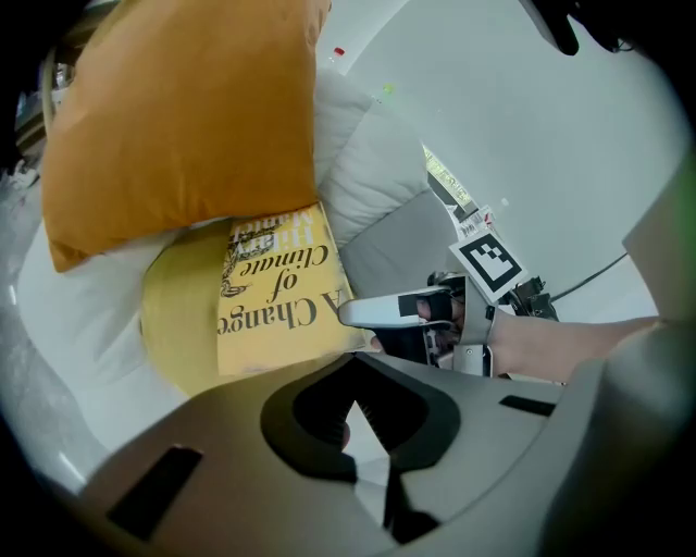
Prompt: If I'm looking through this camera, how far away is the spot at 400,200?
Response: about 34.9 centimeters

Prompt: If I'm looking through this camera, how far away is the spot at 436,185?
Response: about 64.6 centimeters

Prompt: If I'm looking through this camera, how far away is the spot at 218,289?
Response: about 19.9 centimeters

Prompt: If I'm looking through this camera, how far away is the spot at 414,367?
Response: about 7.9 centimeters

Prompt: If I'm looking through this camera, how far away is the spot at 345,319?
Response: about 13.9 centimeters

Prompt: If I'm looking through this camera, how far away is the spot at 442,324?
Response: about 12.8 centimeters

